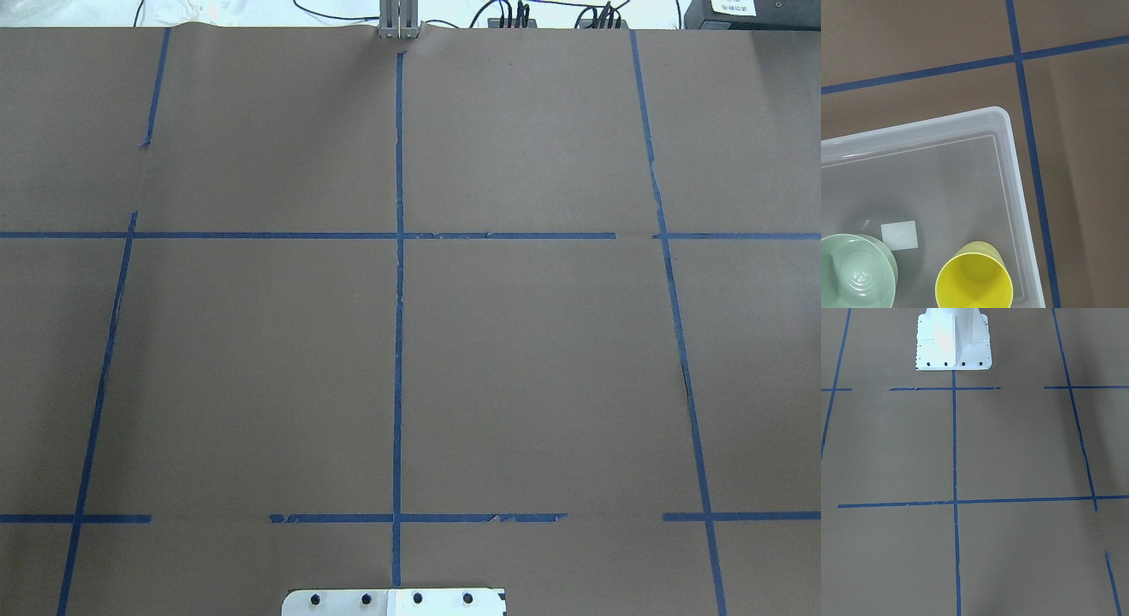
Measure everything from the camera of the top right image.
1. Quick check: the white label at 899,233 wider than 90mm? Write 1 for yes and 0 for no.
0
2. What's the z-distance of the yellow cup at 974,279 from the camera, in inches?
Approximately 14.6in.
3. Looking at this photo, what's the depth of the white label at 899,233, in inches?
I'd estimate 15.3in.
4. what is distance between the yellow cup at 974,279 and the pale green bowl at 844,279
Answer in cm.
Roughly 16.9cm in a straight line.
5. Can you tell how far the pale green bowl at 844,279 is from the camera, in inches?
The pale green bowl at 844,279 sits about 15.2in away.
